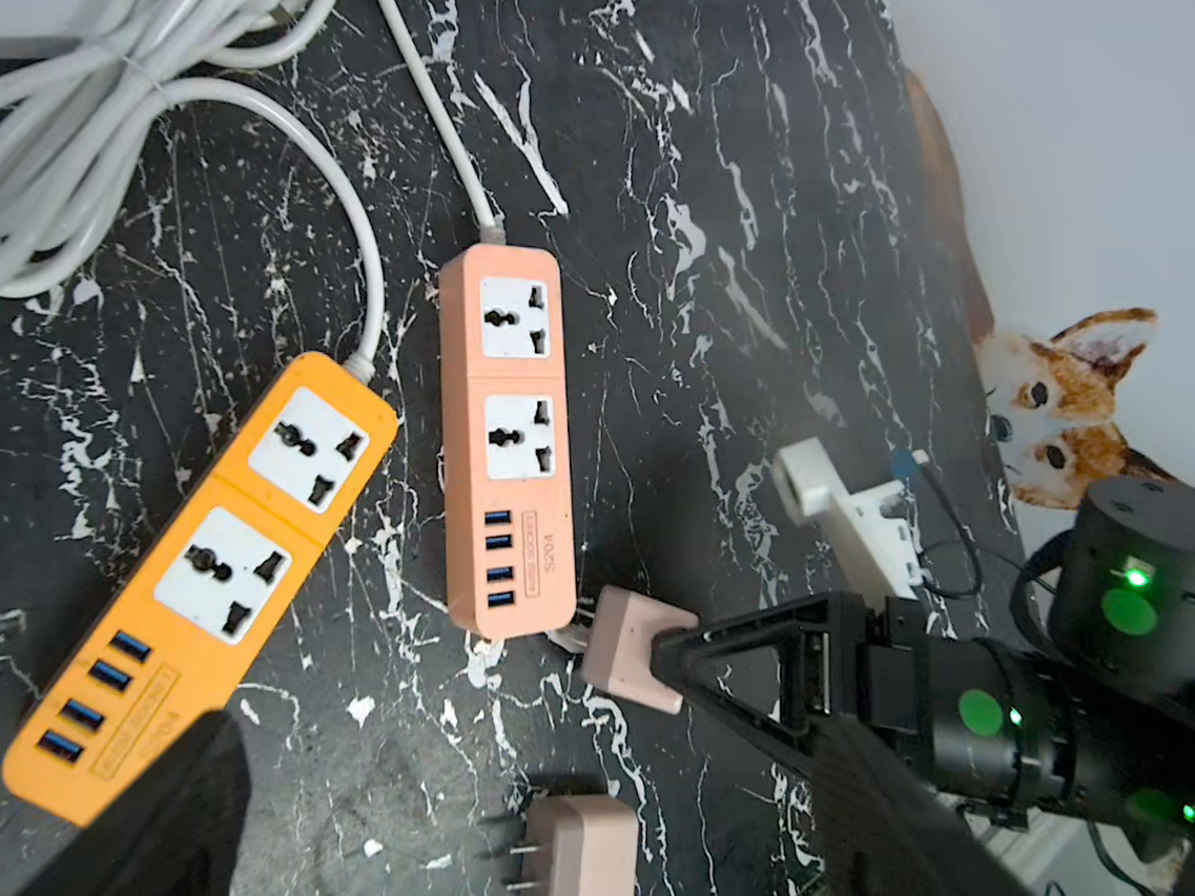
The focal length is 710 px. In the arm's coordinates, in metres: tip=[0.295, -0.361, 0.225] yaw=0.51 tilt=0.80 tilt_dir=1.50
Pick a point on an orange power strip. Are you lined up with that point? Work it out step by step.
Orange power strip: at (206, 582)
Spot straight below the gripper: (285, 598)
Error right in the image: about -0.026 m
Error up in the image: about 0.005 m
Image right, in the arm's axes = (cos(yaw), sin(yaw)) = (cos(0.51), sin(0.51)) = (0.873, 0.488)
Image up, in the arm's axes = (-sin(yaw), cos(yaw)) = (-0.488, 0.873)
Move = error right * image right + error up * image up = -0.026 * (0.873, 0.488) + 0.005 * (-0.488, 0.873) = (-0.025, -0.008) m
New position = tip + move = (0.295, -0.361) + (-0.025, -0.008) = (0.270, -0.369) m
Distance to move = sqrt((-0.025)^2 + (-0.008)^2) = 0.026 m
Lined up (within 0.02 m)? 0.026 >= 0.02, so no
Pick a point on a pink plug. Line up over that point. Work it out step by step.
Pink plug: at (633, 649)
Spot straight below the gripper: (285, 598)
Error right in the image: about 0.149 m
Error up in the image: about -0.031 m
Image right, in the arm's axes = (cos(yaw), sin(yaw)) = (cos(0.51), sin(0.51)) = (0.873, 0.488)
Image up, in the arm's axes = (-sin(yaw), cos(yaw)) = (-0.488, 0.873)
Move = error right * image right + error up * image up = 0.149 * (0.873, 0.488) + (-0.031) * (-0.488, 0.873) = (0.145, 0.046) m
New position = tip + move = (0.295, -0.361) + (0.145, 0.046) = (0.440, -0.315) m
Distance to move = sqrt(0.145^2 + 0.046^2) = 0.152 m
Lined up to begin with (within 0.02 m)? 0.152 >= 0.02, so no
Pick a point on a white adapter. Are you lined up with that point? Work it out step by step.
White adapter: at (583, 861)
Spot straight below the gripper: (285, 598)
Error right in the image: about 0.127 m
Error up in the image: about -0.110 m
Image right, in the arm's axes = (cos(yaw), sin(yaw)) = (cos(0.51), sin(0.51)) = (0.873, 0.488)
Image up, in the arm's axes = (-sin(yaw), cos(yaw)) = (-0.488, 0.873)
Move = error right * image right + error up * image up = 0.127 * (0.873, 0.488) + (-0.110) * (-0.488, 0.873) = (0.165, -0.034) m
New position = tip + move = (0.295, -0.361) + (0.165, -0.034) = (0.460, -0.395) m
Distance to move = sqrt(0.165^2 + (-0.034)^2) = 0.168 m
Lined up (within 0.02 m)? 0.168 >= 0.02, so no
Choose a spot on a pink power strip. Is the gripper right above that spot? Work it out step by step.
Pink power strip: at (505, 442)
Spot straight below the gripper: (285, 598)
Error right in the image: about 0.087 m
Error up in the image: about 0.053 m
Image right, in the arm's axes = (cos(yaw), sin(yaw)) = (cos(0.51), sin(0.51)) = (0.873, 0.488)
Image up, in the arm's axes = (-sin(yaw), cos(yaw)) = (-0.488, 0.873)
Move = error right * image right + error up * image up = 0.087 * (0.873, 0.488) + 0.053 * (-0.488, 0.873) = (0.050, 0.089) m
New position = tip + move = (0.295, -0.361) + (0.050, 0.089) = (0.345, -0.272) m
Distance to move = sqrt(0.050^2 + 0.089^2) = 0.102 m
Lined up (within 0.02 m)? 0.102 >= 0.02, so no
